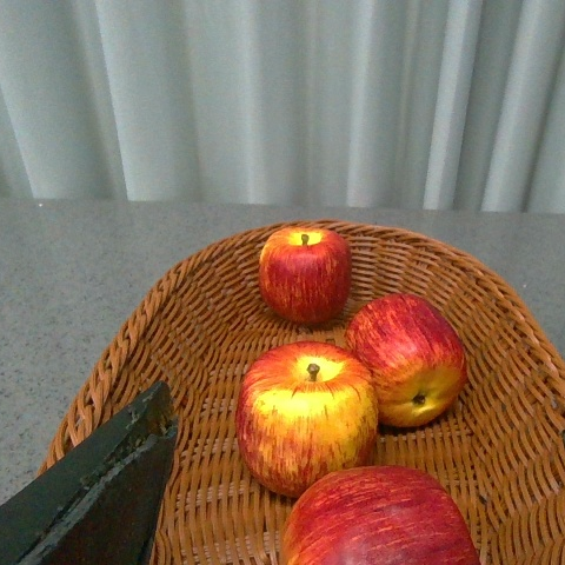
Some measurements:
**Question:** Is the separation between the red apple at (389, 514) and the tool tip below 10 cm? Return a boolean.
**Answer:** true

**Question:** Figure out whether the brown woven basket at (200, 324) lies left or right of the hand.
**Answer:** left

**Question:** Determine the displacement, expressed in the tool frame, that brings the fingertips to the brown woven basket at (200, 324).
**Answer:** left: 9.2 cm / down: 11.6 cm / forward: 19.6 cm

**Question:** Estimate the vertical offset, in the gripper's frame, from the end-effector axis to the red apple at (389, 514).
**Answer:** down: 7.3 cm

